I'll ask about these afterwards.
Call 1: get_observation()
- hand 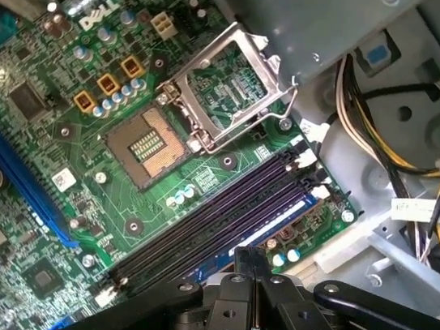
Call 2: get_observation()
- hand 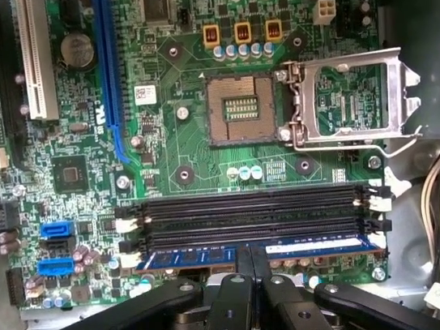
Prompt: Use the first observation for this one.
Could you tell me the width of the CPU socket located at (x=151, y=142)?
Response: approximately 39 mm

